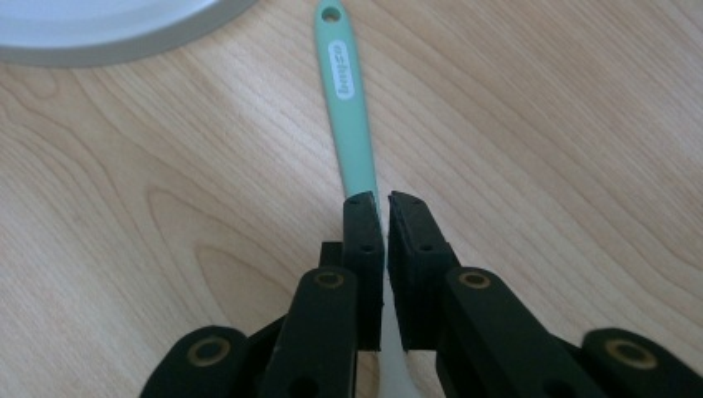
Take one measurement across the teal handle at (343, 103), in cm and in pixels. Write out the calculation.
True span ≈ 1.5 cm
Edges: (326, 106), (364, 100)
Span in pixels = √((364 - 326)² + (106 - 100)²) = 38 px
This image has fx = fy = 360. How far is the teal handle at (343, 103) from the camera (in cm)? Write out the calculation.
Distance from the camera = focal length × true span / span in pixels = 360 × 1.5 / 38 = 14.2 cm
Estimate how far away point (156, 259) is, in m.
0.129
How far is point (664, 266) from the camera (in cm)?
13.7
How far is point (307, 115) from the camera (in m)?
0.141
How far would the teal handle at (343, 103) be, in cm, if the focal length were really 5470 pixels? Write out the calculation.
Distance from the camera = focal length × true span / span in pixels = 5470 × 1.5 / 38 = 215.9 cm
